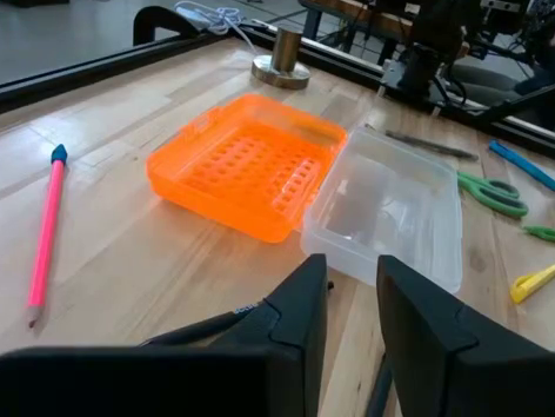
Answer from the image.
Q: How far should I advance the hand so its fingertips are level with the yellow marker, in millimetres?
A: Approximately 220 millimetres.
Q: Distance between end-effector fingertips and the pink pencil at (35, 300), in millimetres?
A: Approximately 210 millimetres.
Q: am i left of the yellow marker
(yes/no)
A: Yes.
